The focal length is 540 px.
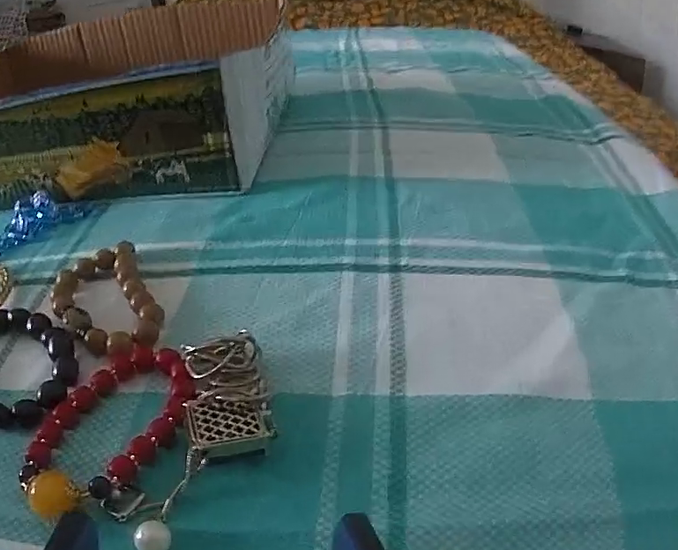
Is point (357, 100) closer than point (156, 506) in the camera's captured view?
No

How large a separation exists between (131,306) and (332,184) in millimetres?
148

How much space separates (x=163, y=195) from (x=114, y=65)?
22.5 cm

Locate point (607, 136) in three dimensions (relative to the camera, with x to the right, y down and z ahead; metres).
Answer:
(0.220, -0.118, 0.391)

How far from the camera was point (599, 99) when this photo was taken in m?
1.380

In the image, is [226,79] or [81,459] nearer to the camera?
[81,459]

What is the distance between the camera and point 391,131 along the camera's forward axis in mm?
390

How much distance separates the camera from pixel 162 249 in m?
0.275

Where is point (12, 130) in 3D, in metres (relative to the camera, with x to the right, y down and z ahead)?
(-0.198, -0.102, 0.292)

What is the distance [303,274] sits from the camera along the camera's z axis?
253 millimetres

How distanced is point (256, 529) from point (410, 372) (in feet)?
0.275

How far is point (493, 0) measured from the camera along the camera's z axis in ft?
6.657

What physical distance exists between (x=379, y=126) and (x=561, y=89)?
0.751ft

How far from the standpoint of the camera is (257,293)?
24.3cm

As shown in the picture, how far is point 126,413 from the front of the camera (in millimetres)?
186

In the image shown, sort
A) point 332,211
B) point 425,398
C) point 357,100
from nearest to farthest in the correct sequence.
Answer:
point 425,398 → point 332,211 → point 357,100

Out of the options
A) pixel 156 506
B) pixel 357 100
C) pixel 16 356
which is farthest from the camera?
pixel 357 100

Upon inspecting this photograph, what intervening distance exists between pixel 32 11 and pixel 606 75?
92.07 inches

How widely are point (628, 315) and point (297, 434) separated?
0.164 metres

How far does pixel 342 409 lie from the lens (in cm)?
18.9

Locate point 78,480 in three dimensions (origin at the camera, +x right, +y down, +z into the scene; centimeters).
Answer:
(-8.9, 7.0, 16.1)

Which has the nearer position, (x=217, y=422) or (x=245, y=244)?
(x=217, y=422)

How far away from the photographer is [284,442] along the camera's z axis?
0.578 ft
